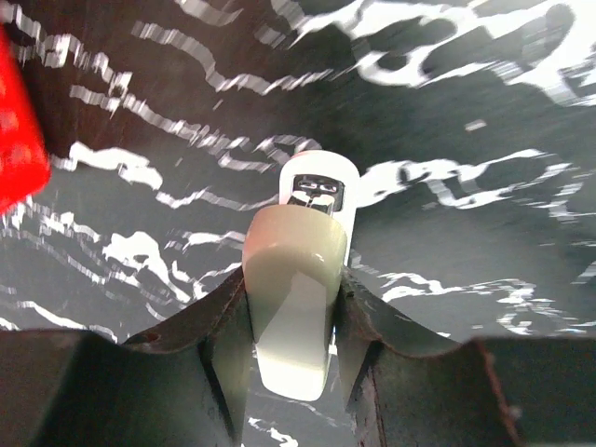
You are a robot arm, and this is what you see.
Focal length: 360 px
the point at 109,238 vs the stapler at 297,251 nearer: The stapler at 297,251.
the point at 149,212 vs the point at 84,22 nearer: The point at 84,22.
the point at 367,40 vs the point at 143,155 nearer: The point at 367,40.
